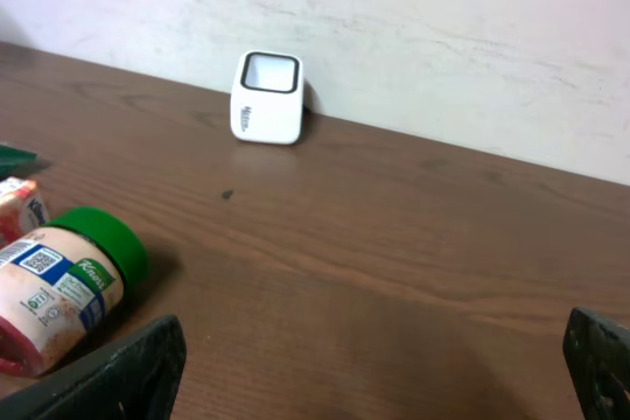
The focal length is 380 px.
To set a sponge in the same half of the image as the jar located at x=71, y=267, should the robot put it in the left or right half? left
Would nudging the camera rightward bring the barcode located at x=37, y=263 closer to the middle of the view? no
